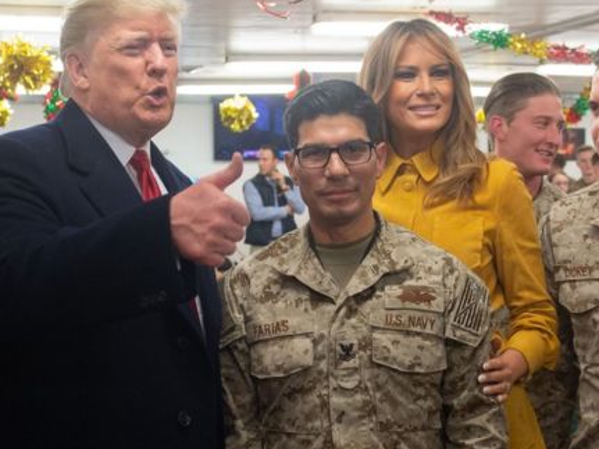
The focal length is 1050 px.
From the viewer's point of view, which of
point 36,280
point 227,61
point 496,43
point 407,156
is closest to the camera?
point 36,280

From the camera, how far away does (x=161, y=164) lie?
231cm

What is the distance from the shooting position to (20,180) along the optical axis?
73.2 inches

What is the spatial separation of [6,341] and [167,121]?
537mm

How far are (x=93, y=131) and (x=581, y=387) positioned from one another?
1.60 m

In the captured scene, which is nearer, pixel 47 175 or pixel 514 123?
pixel 47 175

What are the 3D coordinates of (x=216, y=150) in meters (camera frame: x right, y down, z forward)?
(-1.41, -1.24, 17.64)

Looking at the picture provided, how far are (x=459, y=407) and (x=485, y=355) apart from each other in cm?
14

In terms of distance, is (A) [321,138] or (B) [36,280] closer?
(B) [36,280]

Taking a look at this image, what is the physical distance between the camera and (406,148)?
282 cm

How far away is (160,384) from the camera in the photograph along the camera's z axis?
2002 millimetres

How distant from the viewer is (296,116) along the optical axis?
244cm

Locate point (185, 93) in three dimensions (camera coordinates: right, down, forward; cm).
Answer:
(-174, -199, 1596)

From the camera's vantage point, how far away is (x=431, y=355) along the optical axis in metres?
2.30

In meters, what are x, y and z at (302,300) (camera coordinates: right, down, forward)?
(0.01, 0.17, 2.35)

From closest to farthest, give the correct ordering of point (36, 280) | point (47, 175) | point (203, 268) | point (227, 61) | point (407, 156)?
1. point (36, 280)
2. point (47, 175)
3. point (203, 268)
4. point (407, 156)
5. point (227, 61)

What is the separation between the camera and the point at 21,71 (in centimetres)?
657

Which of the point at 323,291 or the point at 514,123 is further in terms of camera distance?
the point at 514,123

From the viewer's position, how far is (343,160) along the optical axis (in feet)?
7.67

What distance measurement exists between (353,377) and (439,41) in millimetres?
973

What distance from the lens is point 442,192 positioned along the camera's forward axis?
2.69 m

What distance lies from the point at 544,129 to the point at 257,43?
26.6ft

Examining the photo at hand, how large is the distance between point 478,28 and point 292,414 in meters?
8.16
